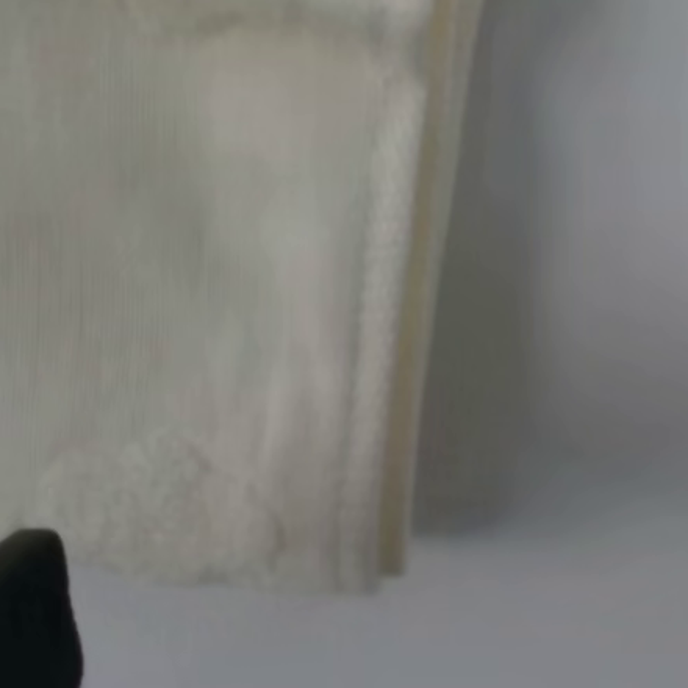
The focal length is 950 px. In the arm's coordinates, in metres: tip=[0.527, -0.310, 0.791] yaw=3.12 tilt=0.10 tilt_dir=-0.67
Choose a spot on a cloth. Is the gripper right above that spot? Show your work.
Cloth: pixel (164, 160)
Going straight down, the gripper lands at: (429, 394)
Error right in the picture ≈ -0.044 m
Error up in the picture ≈ 0.040 m
Picture right, in the arm's axes = (cos(yaw), sin(yaw)) = (cos(3.12), sin(3.12)) = (-1.000, 0.022)
Picture up, in the arm's axes = (-sin(yaw), cos(yaw)) = (-0.022, -1.000)
Move = error right × picture right + error up × picture up = -0.044 × (-1.000, 0.022) + 0.040 × (-0.022, -1.000) = (0.043, -0.041) m
Goal = tip + move = (0.527, -0.310) + (0.043, -0.041) = (0.570, -0.351) m
Distance to move = √(0.043² + (-0.041)²) = 0.059 m
Lined up (within 0.02 m)? 0.059 ≥ 0.02, so no
